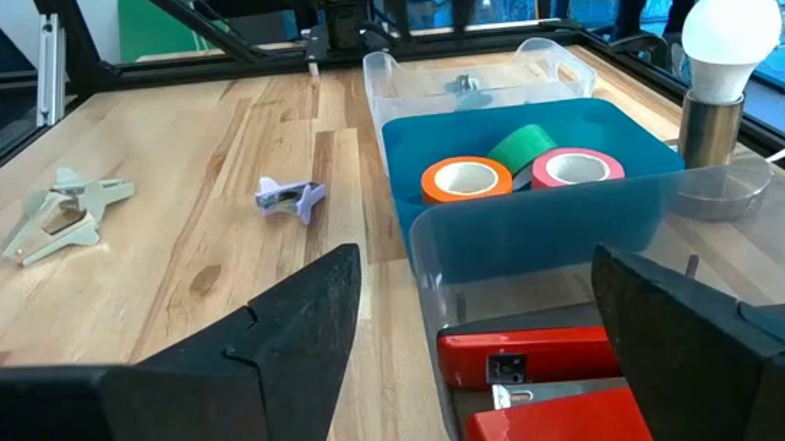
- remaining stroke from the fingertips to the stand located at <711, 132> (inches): 9.3
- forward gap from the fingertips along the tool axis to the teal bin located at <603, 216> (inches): 6.3
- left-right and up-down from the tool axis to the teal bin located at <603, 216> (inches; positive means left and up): (-3.4, -2.5)
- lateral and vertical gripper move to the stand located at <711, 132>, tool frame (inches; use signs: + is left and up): (-7.5, -1.2)
